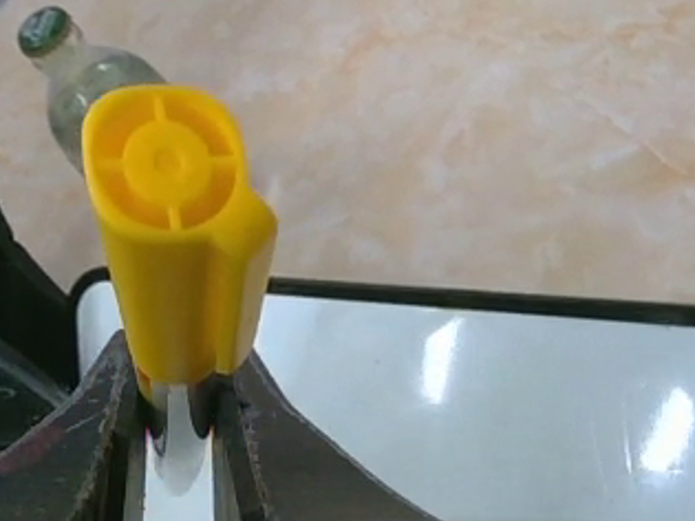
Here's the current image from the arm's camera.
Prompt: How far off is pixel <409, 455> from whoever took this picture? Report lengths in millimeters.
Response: That's 296 mm.

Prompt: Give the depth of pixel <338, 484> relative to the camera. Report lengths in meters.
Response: About 0.08 m from the camera.

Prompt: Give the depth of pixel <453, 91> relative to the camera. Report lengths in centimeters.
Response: I'd say 50 cm.

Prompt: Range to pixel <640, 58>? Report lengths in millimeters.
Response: That's 474 mm.

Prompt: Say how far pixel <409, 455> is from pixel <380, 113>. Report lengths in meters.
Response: Around 0.26 m, point to point.

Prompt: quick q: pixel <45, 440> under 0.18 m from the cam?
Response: Yes

